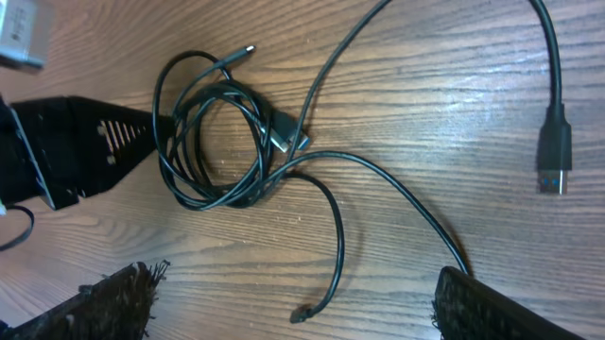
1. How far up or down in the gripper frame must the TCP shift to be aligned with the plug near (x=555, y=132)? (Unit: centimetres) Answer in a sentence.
Offset is 1.9 centimeters up.
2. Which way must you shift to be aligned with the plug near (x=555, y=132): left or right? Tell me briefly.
Right, as far as I can tell.
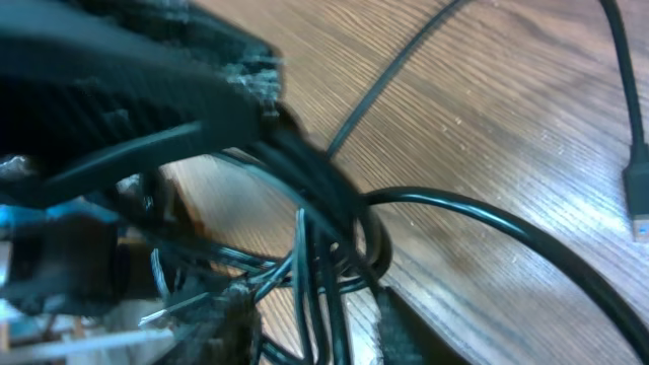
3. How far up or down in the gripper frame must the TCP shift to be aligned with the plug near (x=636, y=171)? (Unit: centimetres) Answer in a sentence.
Offset is 0.5 centimeters up.
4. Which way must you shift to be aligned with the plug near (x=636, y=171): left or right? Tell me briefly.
Right, as far as I can tell.
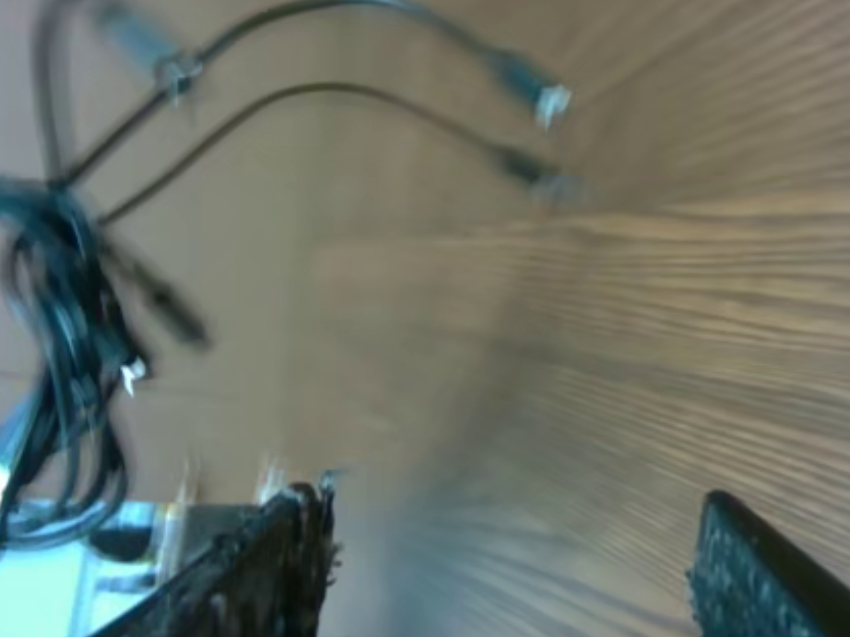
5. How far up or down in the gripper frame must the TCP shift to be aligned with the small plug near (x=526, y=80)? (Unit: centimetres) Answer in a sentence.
Offset is 0.5 centimeters up.
